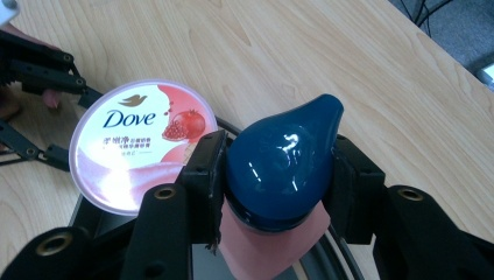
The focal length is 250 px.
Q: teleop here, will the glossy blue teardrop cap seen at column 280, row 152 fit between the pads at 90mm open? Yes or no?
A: yes
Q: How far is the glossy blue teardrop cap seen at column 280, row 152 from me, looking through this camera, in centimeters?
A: 8.7cm
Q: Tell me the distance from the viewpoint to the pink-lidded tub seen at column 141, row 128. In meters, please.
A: 0.169m
